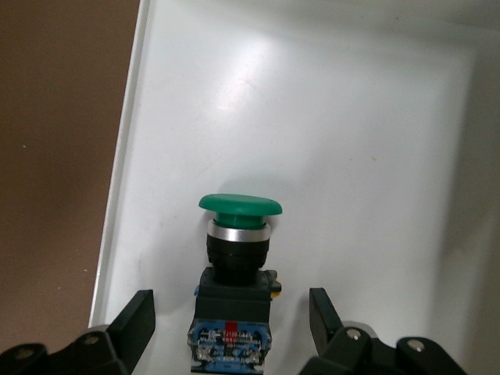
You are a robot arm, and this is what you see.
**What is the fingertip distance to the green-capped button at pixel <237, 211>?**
6.4cm.

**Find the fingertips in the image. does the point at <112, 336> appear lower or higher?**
Lower.

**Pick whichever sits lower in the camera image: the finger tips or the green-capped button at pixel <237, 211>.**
The finger tips.

